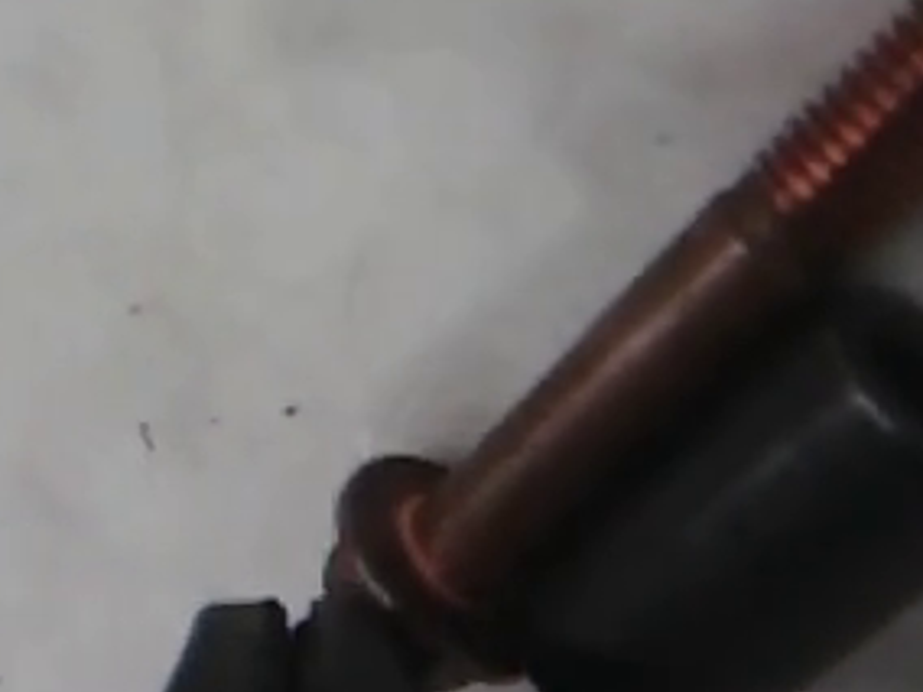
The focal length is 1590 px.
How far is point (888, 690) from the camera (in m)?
0.11
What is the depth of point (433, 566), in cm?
11.9
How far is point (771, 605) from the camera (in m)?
0.10
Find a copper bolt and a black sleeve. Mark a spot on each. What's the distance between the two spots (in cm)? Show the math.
Copper bolt: pixel (671, 307), depth: about 10.6 cm
Black sleeve: pixel (771, 586), depth: about 10.3 cm
Gap across the image: about 1.9 cm
Depth gap = 10.6 - 10.3 = 0.3 cm
Distance = sqrt(gap across the image^2 + depth gap^2) = sqrt(1.9^2 + 0.3^2) = 1.9 cm
